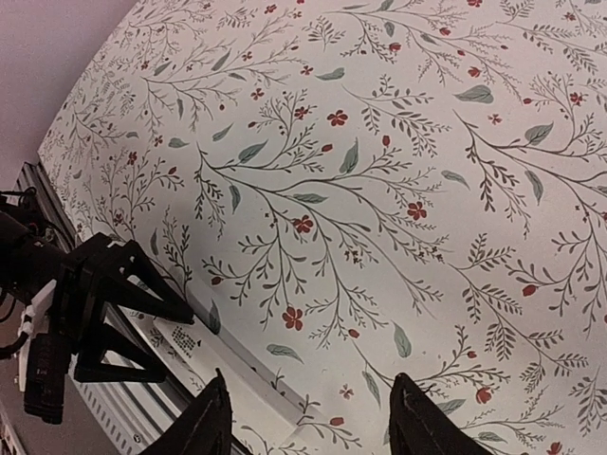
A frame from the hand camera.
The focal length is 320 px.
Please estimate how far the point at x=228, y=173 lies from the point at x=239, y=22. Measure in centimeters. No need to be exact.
Close to 21 cm.
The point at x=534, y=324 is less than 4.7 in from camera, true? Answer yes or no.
No.
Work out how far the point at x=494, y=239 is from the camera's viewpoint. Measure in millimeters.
Estimated at 202 mm.
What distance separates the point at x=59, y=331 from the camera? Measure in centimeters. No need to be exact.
Roughly 18 cm.
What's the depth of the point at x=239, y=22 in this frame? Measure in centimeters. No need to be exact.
Looks like 35 cm.
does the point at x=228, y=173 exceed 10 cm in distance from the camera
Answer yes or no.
Yes.
